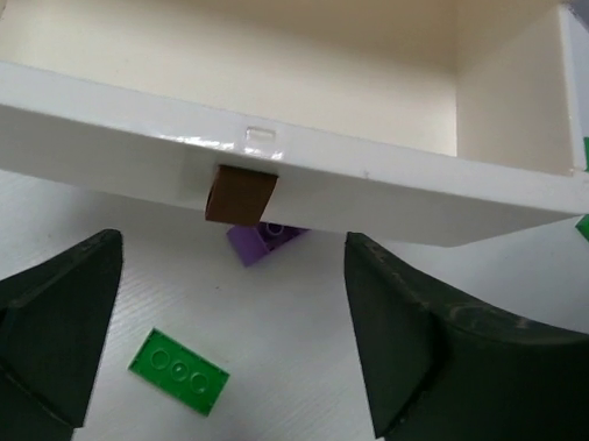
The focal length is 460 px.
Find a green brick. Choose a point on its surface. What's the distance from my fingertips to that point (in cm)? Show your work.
Where the fingertips would meet: at (230, 242), depth ≈ 14.9 cm
Green brick: at (184, 375), depth ≈ 31.6 cm
Ahead = object depth - fingertip depth = 31.6 - 14.9 = 16.7 cm
Right of the fingertips ≈ -3.8 cm
Down from the fingertips ≈ 11.1 cm
Distance = sqrt(ahead^2 + right^2 + down^2) = sqrt(16.7^2 + (-3.8)^2 + 11.1^2) = 20.4 cm
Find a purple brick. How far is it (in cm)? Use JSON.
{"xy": [262, 239], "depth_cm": 33.9}
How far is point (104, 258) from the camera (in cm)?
13.3
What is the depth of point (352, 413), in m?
0.338
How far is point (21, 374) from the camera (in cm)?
8.6
